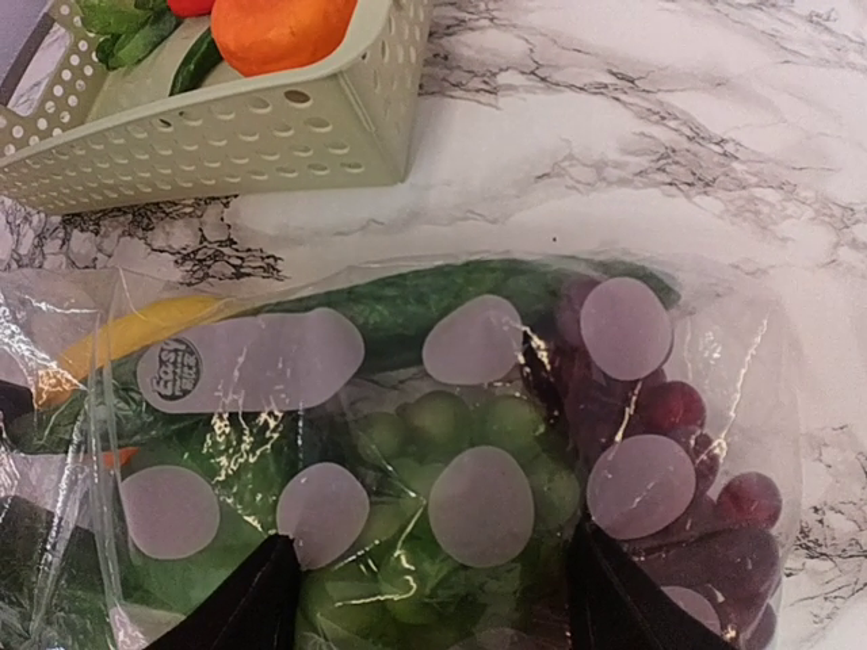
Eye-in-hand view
**Using the camera on my hand, how far up or down is the bag @ [501, 452] from where I point? Report lengths in millimeters. Use signs: + is up.**
19

**How far in front of the tool tip does the bag @ [501, 452] sit along the tool axis, ignoring sideways offset? Report lengths in millimeters.**
13

**Could you tell me how far to the left or right the bag @ [501, 452] is from the fingers? Report lengths in millimeters. Count left as positive.**
-15

